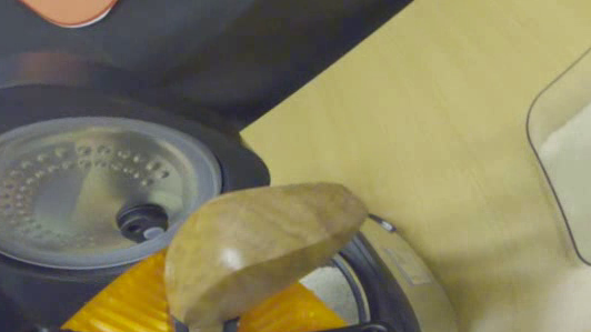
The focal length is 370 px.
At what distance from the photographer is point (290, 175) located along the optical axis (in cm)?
55.4

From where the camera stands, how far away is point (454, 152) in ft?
1.28

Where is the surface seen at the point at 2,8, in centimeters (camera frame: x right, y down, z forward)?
(-49.9, -30.7, 42.8)

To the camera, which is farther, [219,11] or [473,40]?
[219,11]

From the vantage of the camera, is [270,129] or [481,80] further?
[270,129]

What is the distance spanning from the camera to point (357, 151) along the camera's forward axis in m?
0.49

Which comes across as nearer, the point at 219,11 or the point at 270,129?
the point at 219,11

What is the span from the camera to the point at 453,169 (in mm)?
384

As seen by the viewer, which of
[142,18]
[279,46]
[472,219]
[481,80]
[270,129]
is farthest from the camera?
[270,129]

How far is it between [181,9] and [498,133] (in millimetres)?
478

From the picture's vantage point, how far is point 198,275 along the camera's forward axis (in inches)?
3.53

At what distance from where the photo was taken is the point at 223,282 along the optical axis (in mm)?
87

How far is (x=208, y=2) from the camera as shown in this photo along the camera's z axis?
48.4 cm

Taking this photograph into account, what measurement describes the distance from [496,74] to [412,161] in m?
0.16

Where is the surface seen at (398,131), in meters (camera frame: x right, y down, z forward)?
(0.134, -0.046, 0.458)

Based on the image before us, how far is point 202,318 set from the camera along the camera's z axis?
9.2 centimetres

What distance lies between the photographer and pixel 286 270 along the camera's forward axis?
0.09 m

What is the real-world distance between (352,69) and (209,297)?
1.737 feet

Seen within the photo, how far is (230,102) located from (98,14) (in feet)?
1.02

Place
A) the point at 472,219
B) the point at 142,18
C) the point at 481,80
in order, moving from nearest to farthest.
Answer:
the point at 472,219 → the point at 481,80 → the point at 142,18

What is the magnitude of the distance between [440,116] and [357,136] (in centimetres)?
12.4

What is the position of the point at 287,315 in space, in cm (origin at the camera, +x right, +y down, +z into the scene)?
(0.1, 5.0, 10.1)

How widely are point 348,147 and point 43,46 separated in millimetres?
563
